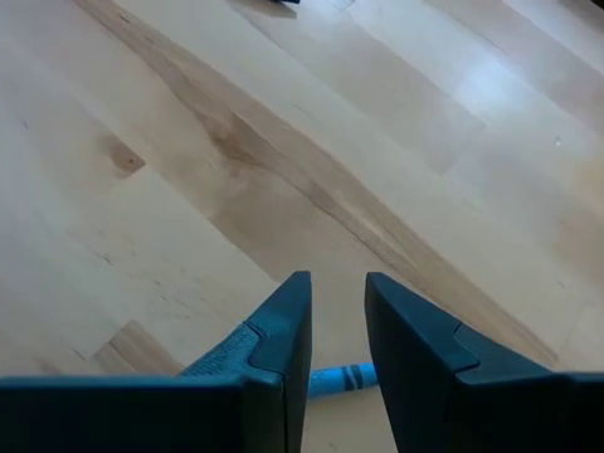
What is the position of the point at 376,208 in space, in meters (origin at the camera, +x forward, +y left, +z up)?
(0.177, -0.032, 0.008)

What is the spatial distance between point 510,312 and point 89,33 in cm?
22.3

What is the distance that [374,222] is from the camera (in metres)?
0.174

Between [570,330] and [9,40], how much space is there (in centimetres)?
27.2

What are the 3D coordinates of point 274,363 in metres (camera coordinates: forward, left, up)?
(0.062, 0.004, -0.020)

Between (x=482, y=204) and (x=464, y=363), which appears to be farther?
(x=482, y=204)

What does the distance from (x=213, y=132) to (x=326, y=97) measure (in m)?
0.057

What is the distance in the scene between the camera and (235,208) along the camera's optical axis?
0.168 meters

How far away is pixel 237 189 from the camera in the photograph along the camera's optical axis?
171mm

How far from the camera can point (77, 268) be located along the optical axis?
5.92 inches

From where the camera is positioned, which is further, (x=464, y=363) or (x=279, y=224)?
(x=279, y=224)

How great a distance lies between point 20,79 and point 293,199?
0.415 ft

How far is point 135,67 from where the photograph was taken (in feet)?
0.610

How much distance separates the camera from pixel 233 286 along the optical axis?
0.156 meters

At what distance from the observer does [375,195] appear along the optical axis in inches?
7.05

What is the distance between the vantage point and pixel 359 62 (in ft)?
0.677

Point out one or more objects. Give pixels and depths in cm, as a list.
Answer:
- blue crayon [346,375]: 14.4 cm

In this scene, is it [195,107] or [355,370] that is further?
[195,107]
